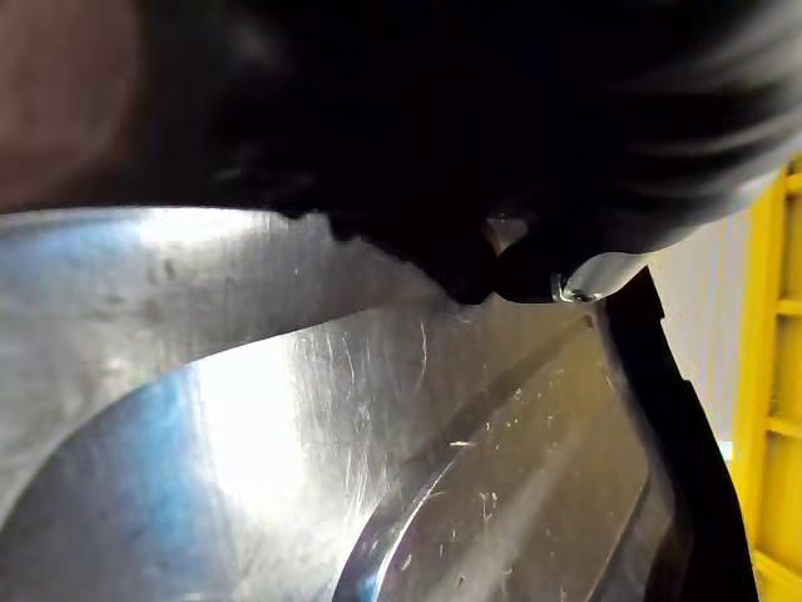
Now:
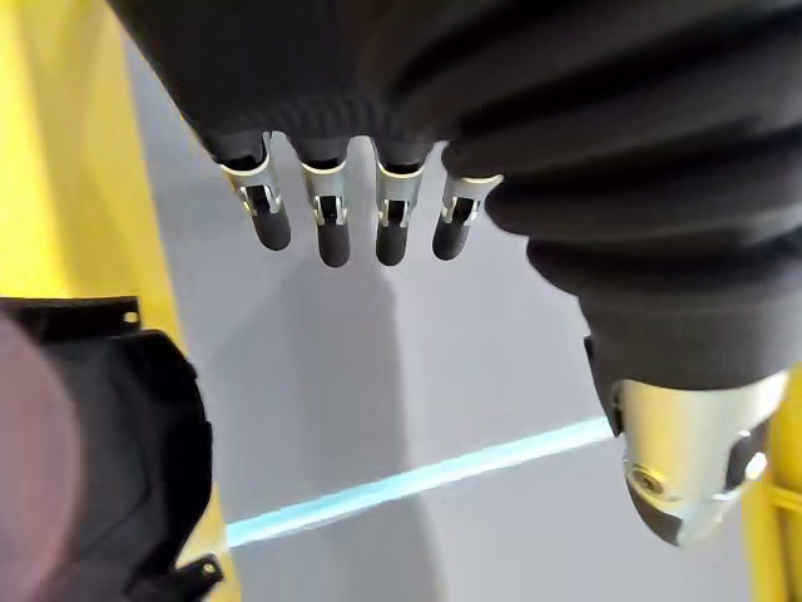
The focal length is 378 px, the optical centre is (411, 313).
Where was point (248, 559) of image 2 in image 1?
hidden
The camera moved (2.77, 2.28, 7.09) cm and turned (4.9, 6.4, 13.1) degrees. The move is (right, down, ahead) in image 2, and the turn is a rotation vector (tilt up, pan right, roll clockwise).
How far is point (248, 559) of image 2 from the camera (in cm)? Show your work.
Match in image 1: hidden, so can't triangulate
Estimated depth ≈ 62.2 cm
